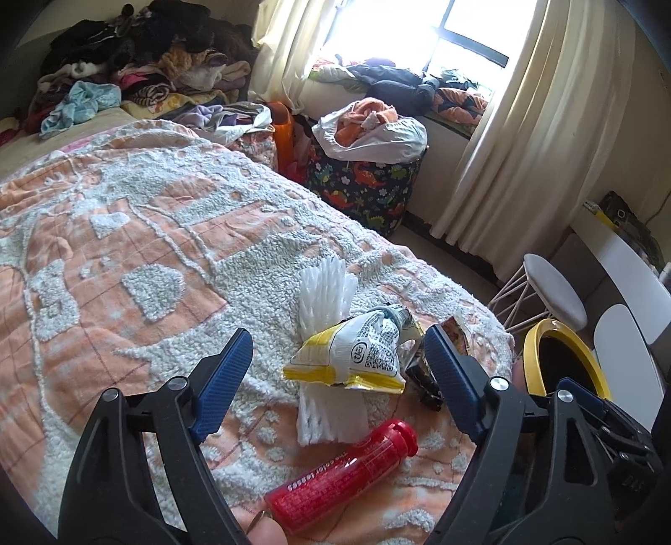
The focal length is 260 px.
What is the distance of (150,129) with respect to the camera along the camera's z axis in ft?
1.276

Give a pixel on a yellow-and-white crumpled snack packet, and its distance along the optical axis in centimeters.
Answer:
(357, 356), 13.2 centimeters

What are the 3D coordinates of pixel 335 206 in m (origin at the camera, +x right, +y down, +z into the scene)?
(0.001, -0.275, 1.157)

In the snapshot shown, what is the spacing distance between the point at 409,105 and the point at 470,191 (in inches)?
21.28

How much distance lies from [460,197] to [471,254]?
1.098ft

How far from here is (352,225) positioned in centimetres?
32.6

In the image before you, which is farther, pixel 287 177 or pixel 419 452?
pixel 287 177

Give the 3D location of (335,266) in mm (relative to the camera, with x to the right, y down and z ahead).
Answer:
(0, 0, 205)

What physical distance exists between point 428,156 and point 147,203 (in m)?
1.309

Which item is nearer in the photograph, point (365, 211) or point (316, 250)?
point (316, 250)

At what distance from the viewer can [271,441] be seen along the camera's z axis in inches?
4.95

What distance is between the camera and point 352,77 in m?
1.237

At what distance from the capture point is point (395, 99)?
43.86 inches

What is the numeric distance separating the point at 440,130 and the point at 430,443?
4.513ft

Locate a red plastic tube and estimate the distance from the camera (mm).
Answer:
(344,474), 98 mm

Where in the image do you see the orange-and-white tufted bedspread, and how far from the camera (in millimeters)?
(126, 252), 177 millimeters

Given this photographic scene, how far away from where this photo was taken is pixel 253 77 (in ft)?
4.121

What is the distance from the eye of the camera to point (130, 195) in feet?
0.794

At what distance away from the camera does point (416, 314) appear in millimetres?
252

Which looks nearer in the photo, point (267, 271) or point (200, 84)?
point (267, 271)
